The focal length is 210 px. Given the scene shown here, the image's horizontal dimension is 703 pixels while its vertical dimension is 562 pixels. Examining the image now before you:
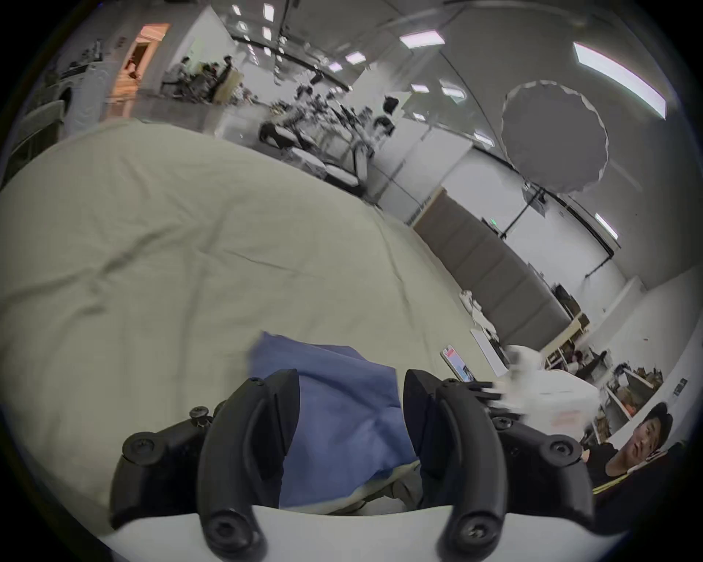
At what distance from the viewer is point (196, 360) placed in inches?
6.58

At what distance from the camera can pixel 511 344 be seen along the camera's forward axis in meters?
0.764

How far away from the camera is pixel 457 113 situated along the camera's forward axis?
234.63 inches

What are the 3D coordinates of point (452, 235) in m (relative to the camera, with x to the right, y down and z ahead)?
(0.610, -0.279, 1.145)

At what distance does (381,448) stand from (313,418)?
0.326ft

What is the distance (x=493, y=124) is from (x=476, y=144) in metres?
1.235

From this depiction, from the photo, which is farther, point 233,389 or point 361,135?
point 361,135

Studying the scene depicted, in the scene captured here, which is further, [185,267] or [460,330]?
[460,330]

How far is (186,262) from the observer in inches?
9.19

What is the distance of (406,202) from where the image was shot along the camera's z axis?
302.4cm

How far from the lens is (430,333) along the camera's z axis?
49.8 centimetres

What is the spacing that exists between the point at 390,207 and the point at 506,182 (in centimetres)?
580.8

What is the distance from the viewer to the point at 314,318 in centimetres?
31.7

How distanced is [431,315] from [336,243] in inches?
13.58

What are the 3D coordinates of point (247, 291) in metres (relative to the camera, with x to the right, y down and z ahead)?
(-0.148, 0.014, 0.273)

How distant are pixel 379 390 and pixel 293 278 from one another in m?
0.230

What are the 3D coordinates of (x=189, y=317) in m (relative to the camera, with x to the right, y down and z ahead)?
(-0.189, 0.042, 0.191)

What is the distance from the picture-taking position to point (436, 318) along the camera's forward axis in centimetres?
58.2

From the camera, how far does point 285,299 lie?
0.308m

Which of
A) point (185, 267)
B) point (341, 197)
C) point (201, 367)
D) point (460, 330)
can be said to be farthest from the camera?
point (341, 197)

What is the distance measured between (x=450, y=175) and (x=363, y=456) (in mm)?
3174

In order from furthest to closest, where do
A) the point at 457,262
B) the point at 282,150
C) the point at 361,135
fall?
the point at 282,150 > the point at 361,135 > the point at 457,262

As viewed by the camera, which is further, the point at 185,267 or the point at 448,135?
the point at 448,135
